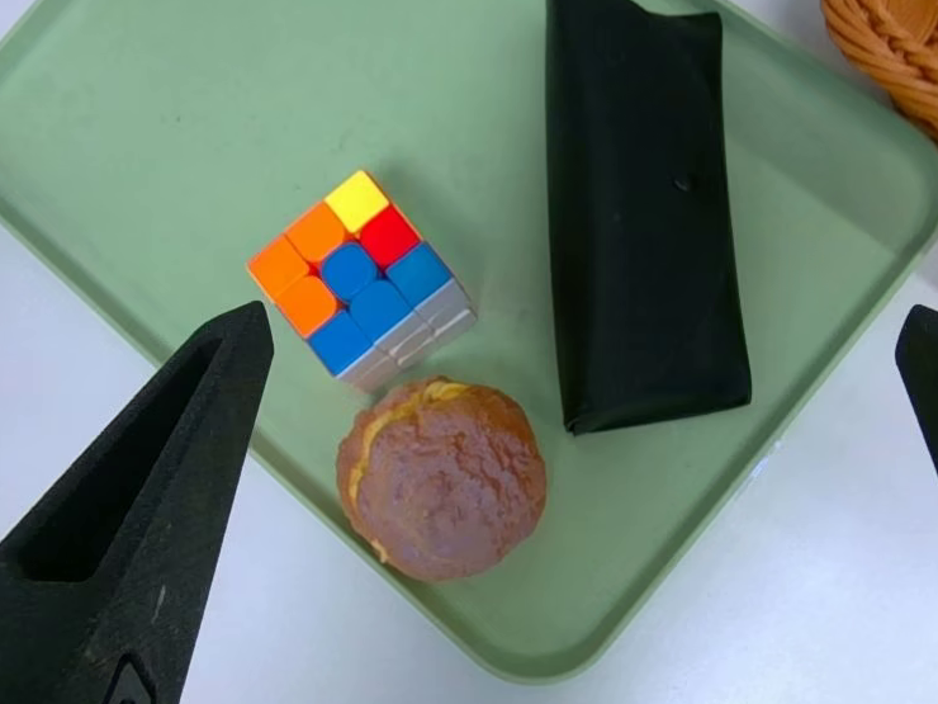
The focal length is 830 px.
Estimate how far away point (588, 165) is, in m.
0.307
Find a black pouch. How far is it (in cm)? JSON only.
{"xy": [642, 245], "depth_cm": 30.0}
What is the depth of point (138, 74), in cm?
38.0
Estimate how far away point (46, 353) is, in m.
0.365
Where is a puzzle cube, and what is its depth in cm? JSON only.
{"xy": [360, 286], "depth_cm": 29.2}
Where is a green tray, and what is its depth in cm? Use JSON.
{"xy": [254, 51], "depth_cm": 37.4}
